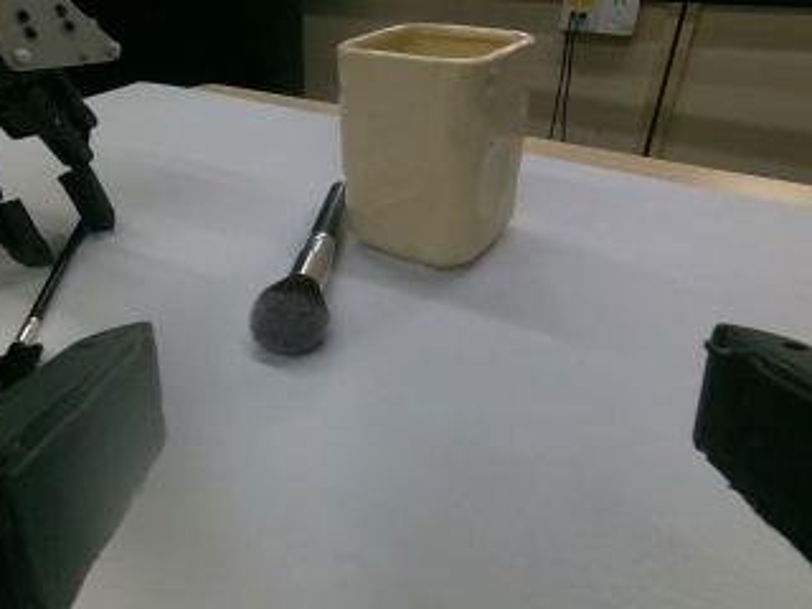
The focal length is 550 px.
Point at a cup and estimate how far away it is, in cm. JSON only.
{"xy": [435, 79], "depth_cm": 24.1}
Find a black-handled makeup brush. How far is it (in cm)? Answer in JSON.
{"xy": [290, 313], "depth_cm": 23.8}
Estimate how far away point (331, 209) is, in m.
0.332
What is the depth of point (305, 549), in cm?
17.2
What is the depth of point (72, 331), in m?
0.266
